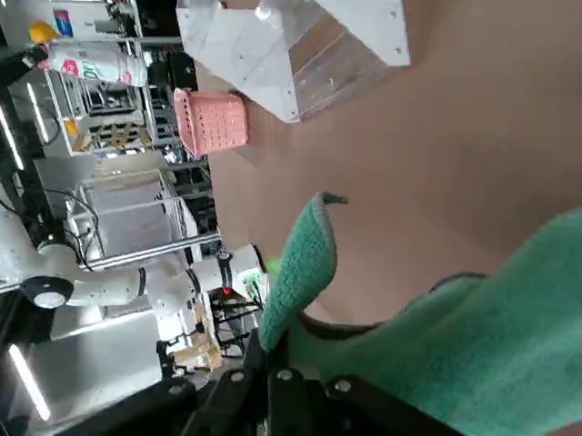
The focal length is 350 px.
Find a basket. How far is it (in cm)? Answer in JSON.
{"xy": [211, 118], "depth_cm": 101.4}
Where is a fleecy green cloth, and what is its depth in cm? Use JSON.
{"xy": [484, 353], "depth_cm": 14.8}
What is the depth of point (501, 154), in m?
0.371
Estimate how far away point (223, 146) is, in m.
1.075
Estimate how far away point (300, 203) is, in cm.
86.9
